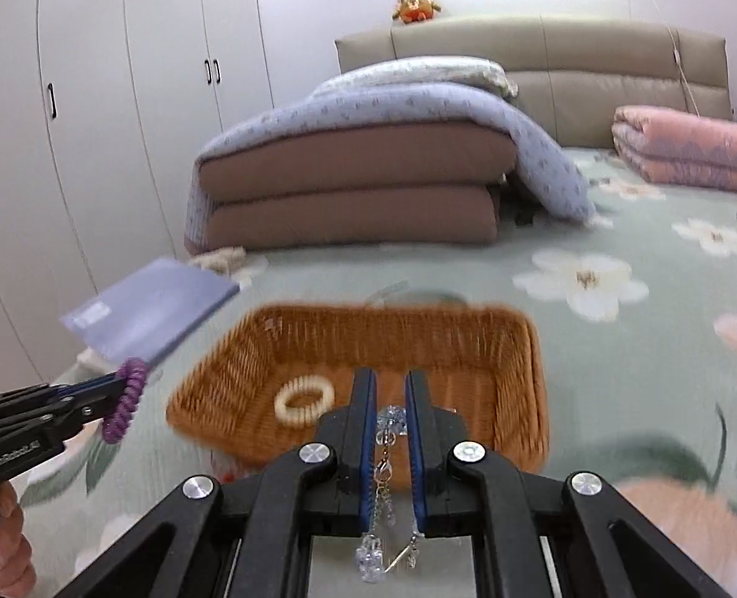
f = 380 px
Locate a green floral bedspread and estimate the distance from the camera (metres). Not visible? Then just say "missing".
(671, 316), 0.360m

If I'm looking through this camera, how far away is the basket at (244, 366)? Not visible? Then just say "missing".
Its depth is about 0.369m.

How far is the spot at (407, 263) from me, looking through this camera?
The depth is 0.611m.

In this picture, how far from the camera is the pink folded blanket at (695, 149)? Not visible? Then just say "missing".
The pink folded blanket at (695, 149) sits about 0.747m away.

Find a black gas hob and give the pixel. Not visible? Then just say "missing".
missing

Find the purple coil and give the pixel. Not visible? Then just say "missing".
(124, 403)

